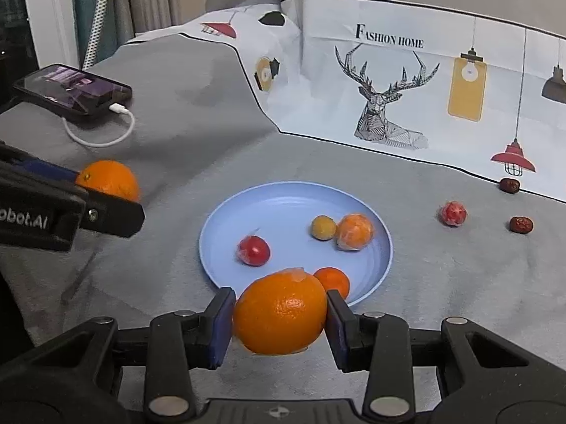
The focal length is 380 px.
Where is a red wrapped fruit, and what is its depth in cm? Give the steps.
Position in the image: (253, 252)
Edges: (236, 246), (270, 255)
Apparent size = sqrt((270 - 236)^2 + (255 - 246)^2) = 35 px
Actual size: about 3.5 cm
Depth = focal length * actual size / apparent size = 380 * 3.5 / 35 = 38.0 cm
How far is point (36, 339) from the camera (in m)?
0.28
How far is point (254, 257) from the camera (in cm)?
36.9
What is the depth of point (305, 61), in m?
0.67
